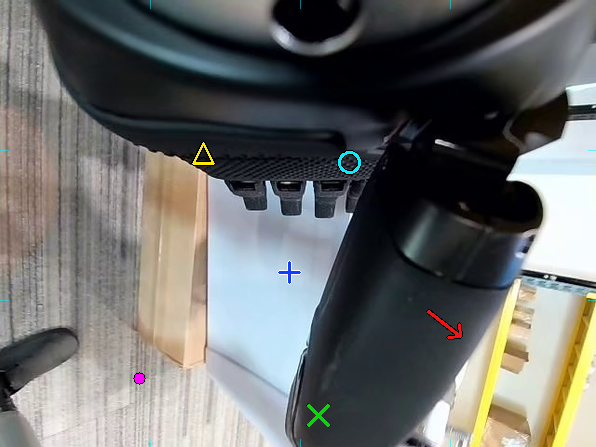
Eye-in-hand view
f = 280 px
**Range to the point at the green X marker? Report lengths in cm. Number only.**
7.9

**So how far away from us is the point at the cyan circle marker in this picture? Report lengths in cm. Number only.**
7.5

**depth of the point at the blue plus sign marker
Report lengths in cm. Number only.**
33.4

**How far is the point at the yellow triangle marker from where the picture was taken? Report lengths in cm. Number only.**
7.0

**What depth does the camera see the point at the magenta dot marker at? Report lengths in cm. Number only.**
59.5

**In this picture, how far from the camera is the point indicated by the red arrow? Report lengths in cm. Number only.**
6.0

